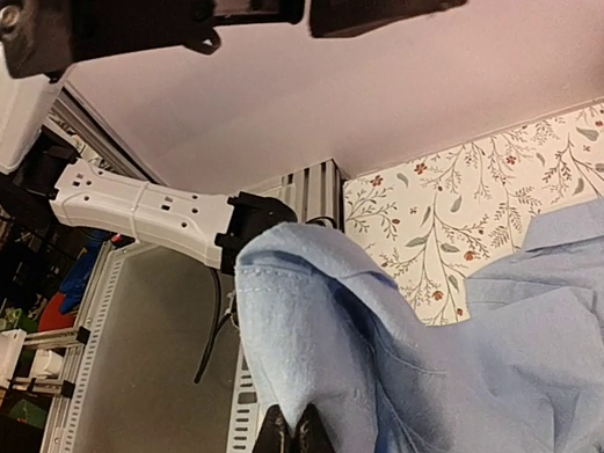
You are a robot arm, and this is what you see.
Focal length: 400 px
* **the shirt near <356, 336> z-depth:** 0.117 metres
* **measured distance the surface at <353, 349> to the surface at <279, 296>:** 0.029 metres
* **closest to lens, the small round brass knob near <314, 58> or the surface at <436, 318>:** No small round brass knob visible
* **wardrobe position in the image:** No wardrobe in view
